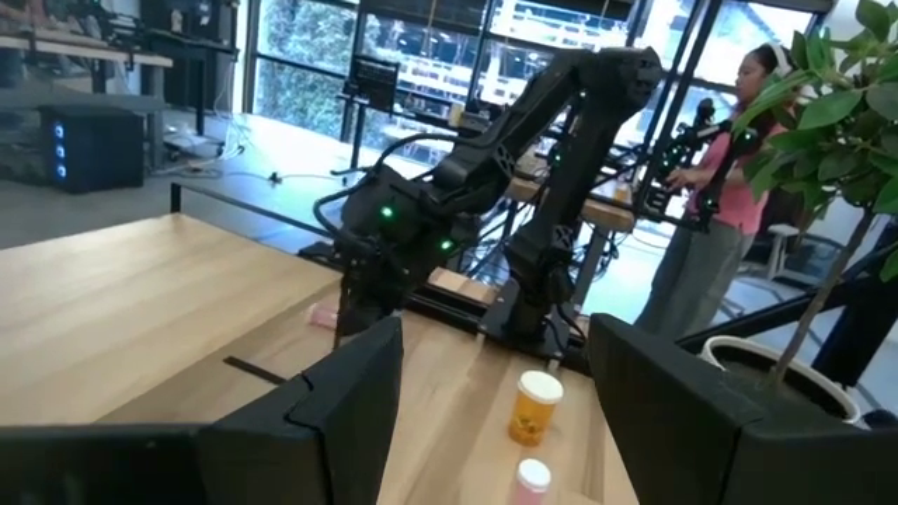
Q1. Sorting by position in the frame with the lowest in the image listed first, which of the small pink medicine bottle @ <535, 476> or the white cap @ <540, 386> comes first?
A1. the small pink medicine bottle

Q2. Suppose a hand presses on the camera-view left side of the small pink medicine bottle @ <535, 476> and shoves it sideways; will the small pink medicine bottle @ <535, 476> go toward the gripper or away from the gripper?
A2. away from the gripper

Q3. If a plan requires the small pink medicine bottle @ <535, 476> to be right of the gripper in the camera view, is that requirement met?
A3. yes

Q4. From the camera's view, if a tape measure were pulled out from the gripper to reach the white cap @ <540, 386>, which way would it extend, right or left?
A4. right

